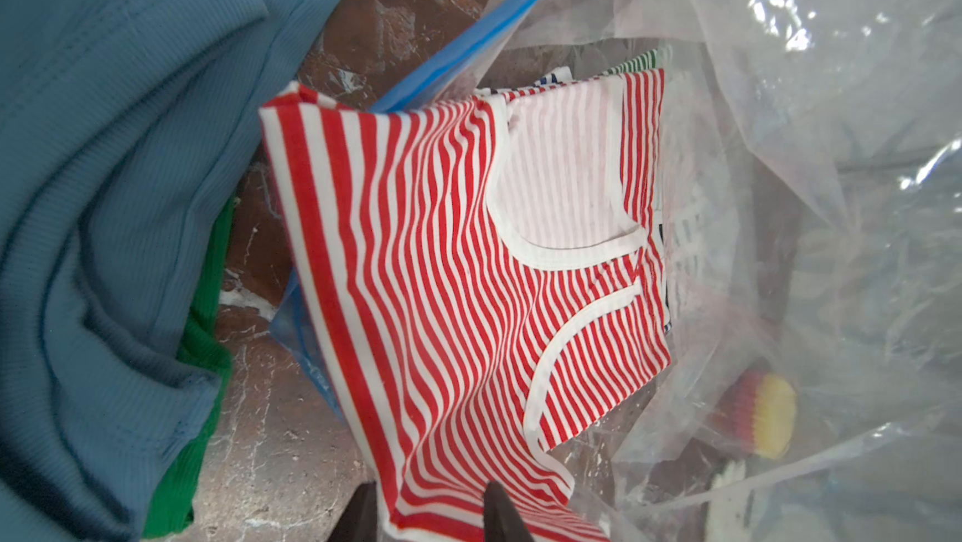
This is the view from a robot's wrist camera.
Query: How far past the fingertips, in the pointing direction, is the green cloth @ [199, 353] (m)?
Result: Approx. 0.051 m
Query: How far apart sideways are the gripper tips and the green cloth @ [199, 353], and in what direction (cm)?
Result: Left by 8.5 cm
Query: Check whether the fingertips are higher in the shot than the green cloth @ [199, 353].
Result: No
